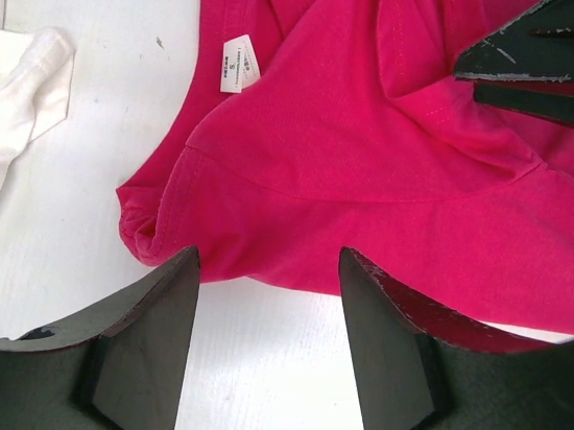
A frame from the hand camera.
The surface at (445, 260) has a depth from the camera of 24.2 centimetres.
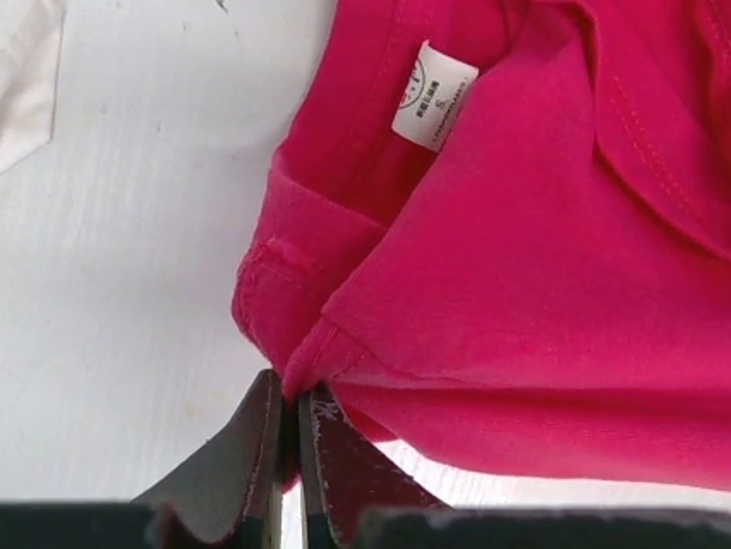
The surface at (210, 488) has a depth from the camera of 8.1 centimetres.
